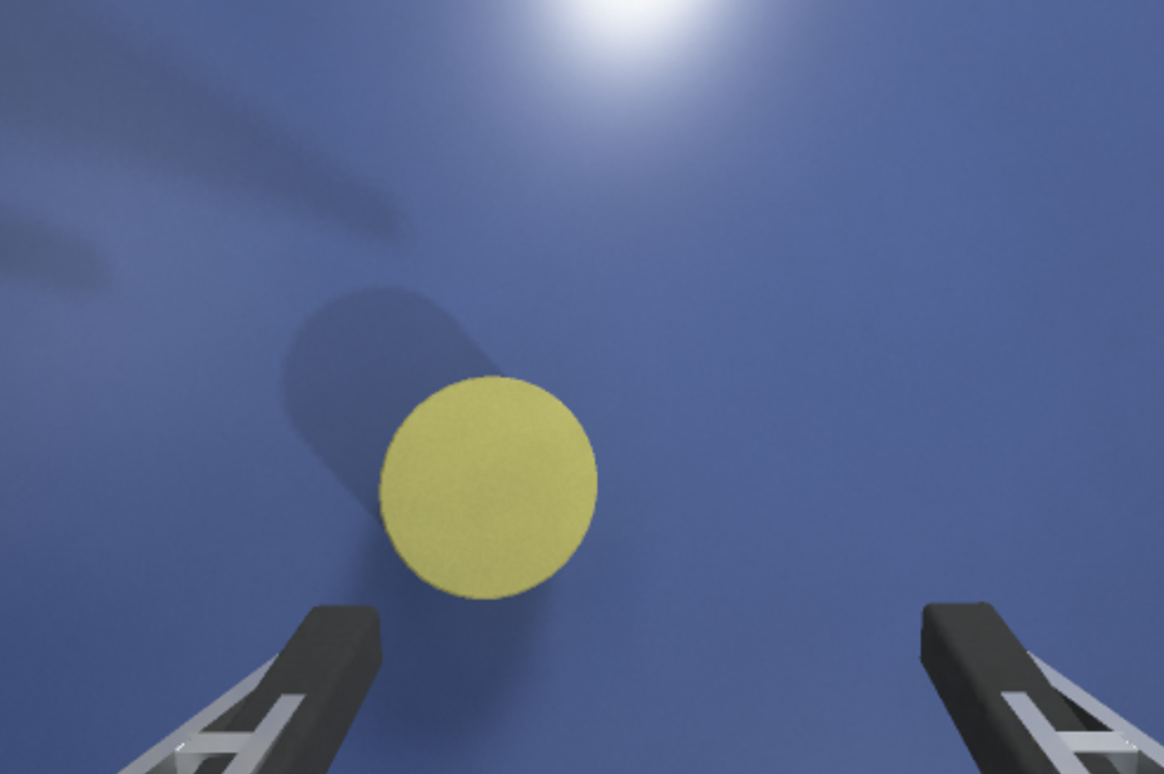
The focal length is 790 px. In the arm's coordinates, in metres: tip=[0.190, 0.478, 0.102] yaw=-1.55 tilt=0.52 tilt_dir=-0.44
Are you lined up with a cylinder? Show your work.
Cylinder: pixel (487, 487)
Going straight down, the gripper lands at: (555, 581)
Offset right in the image ≈ -0.018 m
Offset up in the image ≈ 0.020 m
Image right, in the arm's axes = (cos(yaw), sin(yaw)) = (cos(-1.55), sin(-1.55)) = (0.021, -1.000)
Image up, in the arm's axes = (-sin(yaw), cos(yaw)) = (1.000, 0.021)
Move = offset right × image right + offset up × image up = -0.018 × (0.021, -1.000) + 0.020 × (1.000, 0.021) = (0.020, 0.018) m
Target = tip + move = (0.190, 0.478) + (0.020, 0.018) = (0.210, 0.496) m
Length of the move = √(0.020² + 0.018²) = 0.027 m
Lined up (within 0.02 m)? 0.027 ≥ 0.02, so no
